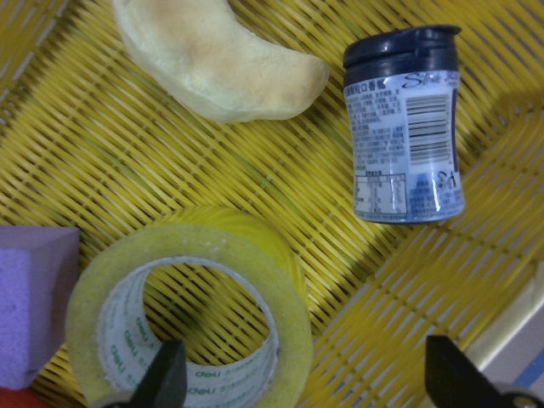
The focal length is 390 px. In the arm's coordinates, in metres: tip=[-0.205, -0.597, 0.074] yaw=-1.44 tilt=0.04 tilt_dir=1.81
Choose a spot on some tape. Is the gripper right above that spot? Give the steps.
Tape: at (112, 342)
Where the gripper would land: (303, 338)
Error right in the picture ≈ -0.089 m
Error up in the picture ≈ -0.007 m
Picture right, in the arm's axes = (cos(yaw), sin(yaw)) = (cos(-1.44), sin(-1.44)) = (0.130, -0.991)
Picture up, in the arm's axes = (-sin(yaw), cos(yaw)) = (0.991, 0.130)
Move = error right * picture right + error up * picture up = -0.089 * (0.130, -0.991) + (-0.007) * (0.991, 0.130) = (-0.019, 0.087) m
Goal = tip + move = (-0.205, -0.597) + (-0.019, 0.087) = (-0.224, -0.510) m
Distance to move = sqrt((-0.019)^2 + 0.087^2) = 0.089 m
Lined up (within 0.02 m)? 0.089 >= 0.02, so no
